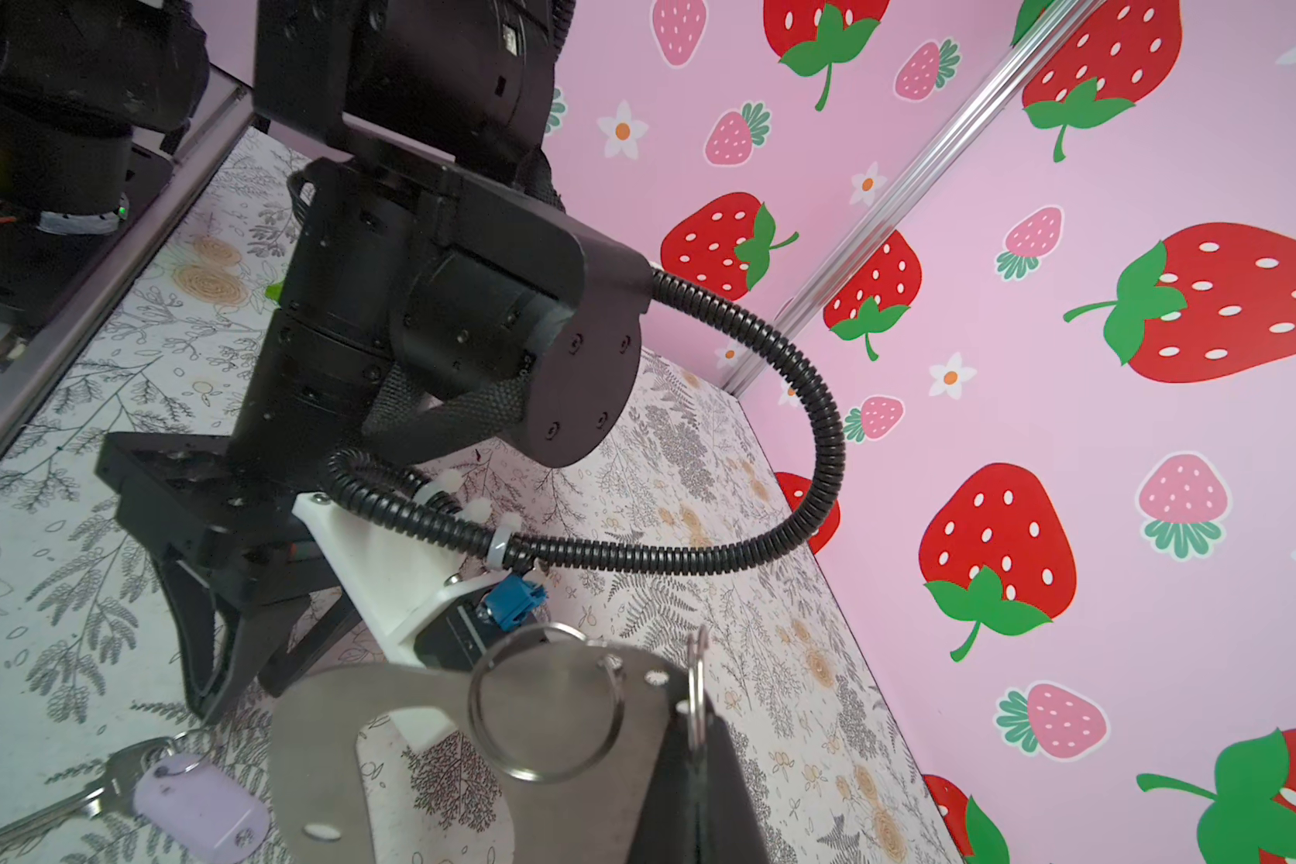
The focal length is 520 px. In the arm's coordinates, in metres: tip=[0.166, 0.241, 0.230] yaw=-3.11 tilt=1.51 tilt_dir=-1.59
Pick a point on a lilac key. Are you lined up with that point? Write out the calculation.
Lilac key: pixel (192, 799)
Where the gripper would land, going straight down: (643, 785)
Gap right in the image: about -0.066 m
Gap up in the image: about 0.055 m (as if seen from straight overhead; perspective puts the point's pixel below the landing spot)
Image right, in the arm's axes = (cos(yaw), sin(yaw)) = (cos(-3.11), sin(-3.11)) = (-1.000, -0.032)
Image up, in the arm's axes = (-sin(yaw), cos(yaw)) = (0.032, -1.000)
Move = gap right * image right + gap up * image up = -0.066 * (-1.000, -0.032) + 0.055 * (0.032, -1.000) = (0.068, -0.053) m
New position = tip + move = (0.166, 0.241) + (0.068, -0.053) = (0.234, 0.188) m
Distance to move = sqrt(0.068^2 + (-0.053)^2) = 0.086 m
Lined up (within 0.02 m)? 0.086 >= 0.02, so no
